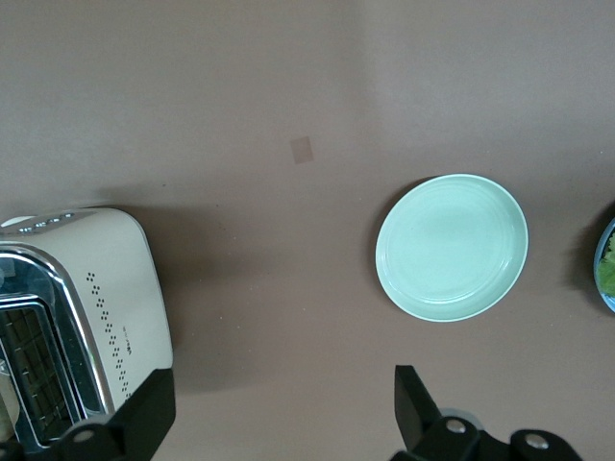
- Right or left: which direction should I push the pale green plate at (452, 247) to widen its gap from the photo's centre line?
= right
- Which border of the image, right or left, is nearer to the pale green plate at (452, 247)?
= right
